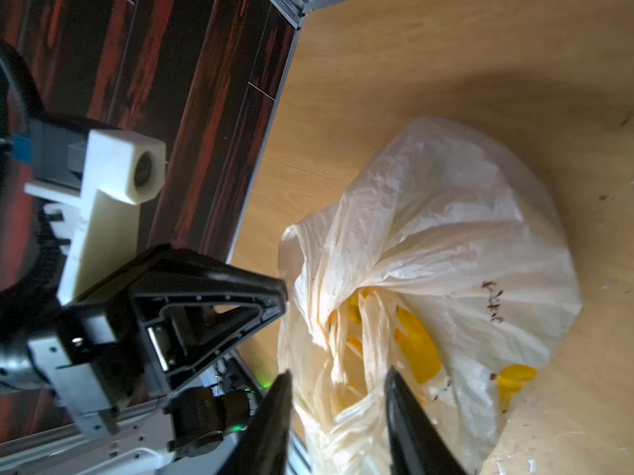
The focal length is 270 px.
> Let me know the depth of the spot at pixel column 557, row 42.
around 26.9 centimetres
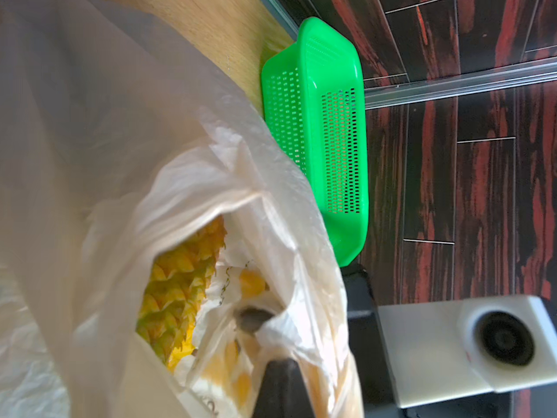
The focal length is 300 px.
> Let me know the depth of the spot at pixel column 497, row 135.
around 66.4 centimetres
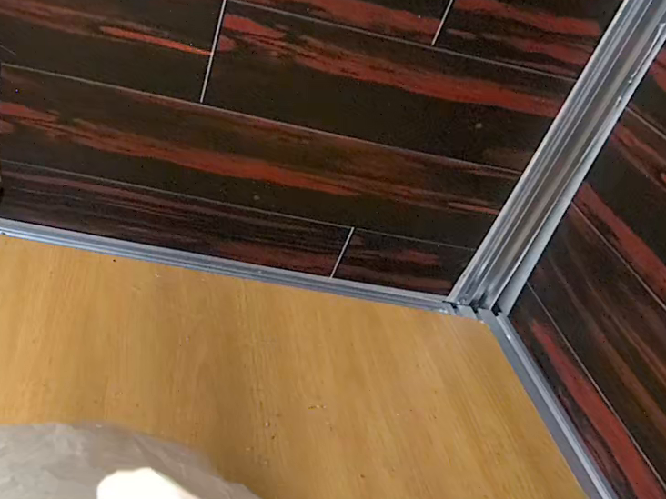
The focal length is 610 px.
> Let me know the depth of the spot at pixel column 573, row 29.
around 74.0 centimetres
